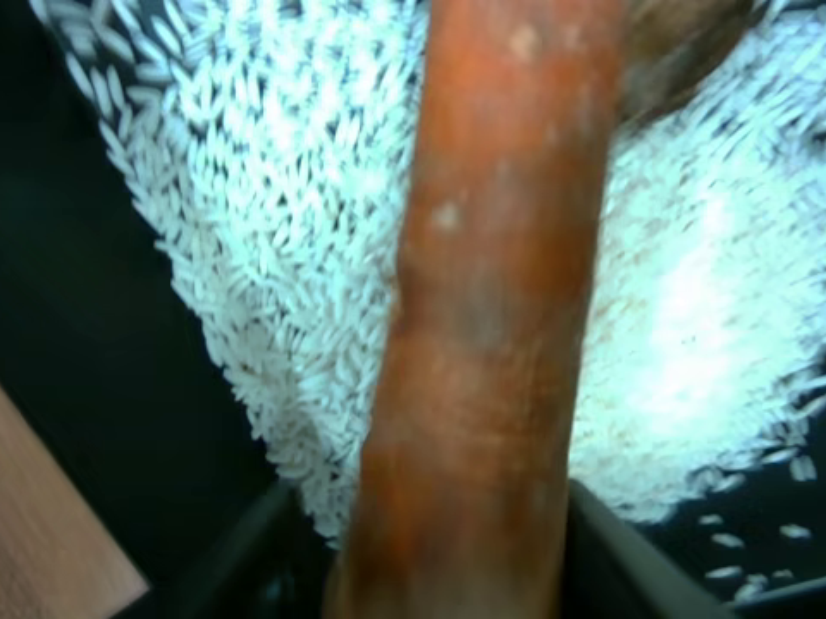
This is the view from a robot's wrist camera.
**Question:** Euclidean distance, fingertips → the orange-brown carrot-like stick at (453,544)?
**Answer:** 20 millimeters

